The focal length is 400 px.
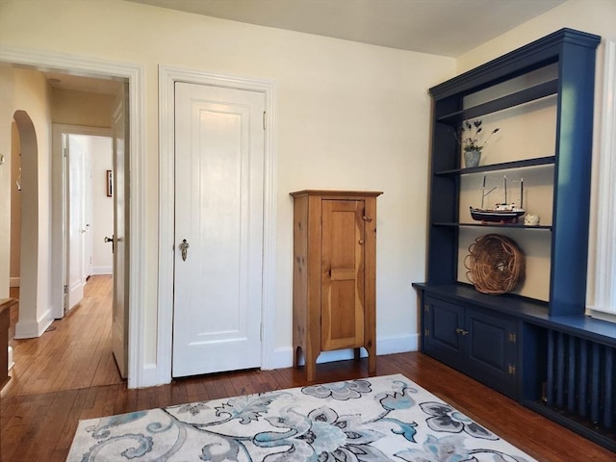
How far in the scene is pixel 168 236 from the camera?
2717 mm

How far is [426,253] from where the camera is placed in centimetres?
350

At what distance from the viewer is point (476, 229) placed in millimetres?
3285

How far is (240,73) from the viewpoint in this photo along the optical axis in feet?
9.43

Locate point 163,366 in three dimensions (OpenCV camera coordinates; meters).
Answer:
(-0.99, 0.92, 2.72)

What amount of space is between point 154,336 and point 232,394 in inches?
26.5

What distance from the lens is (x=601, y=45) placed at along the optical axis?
7.90 ft

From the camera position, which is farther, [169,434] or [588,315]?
[588,315]

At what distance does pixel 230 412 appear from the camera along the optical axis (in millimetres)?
2295

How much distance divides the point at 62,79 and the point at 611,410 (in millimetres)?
4838

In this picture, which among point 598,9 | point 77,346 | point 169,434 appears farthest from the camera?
point 77,346

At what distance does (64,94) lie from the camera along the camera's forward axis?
414 centimetres

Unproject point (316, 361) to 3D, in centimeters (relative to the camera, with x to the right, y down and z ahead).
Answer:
(6, 97, 295)

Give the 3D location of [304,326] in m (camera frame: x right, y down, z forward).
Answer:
(-0.02, 0.69, 2.85)

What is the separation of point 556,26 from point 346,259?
2097 mm

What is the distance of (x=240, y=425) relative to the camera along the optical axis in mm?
2143

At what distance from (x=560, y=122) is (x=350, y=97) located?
1498 mm

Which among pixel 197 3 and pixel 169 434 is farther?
pixel 197 3

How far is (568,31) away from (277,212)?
7.01 feet

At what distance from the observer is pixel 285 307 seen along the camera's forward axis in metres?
3.06

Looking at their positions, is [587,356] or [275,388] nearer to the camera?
[587,356]

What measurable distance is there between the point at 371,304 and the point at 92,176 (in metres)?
6.72

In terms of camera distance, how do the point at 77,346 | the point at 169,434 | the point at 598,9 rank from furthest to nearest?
the point at 77,346
the point at 598,9
the point at 169,434
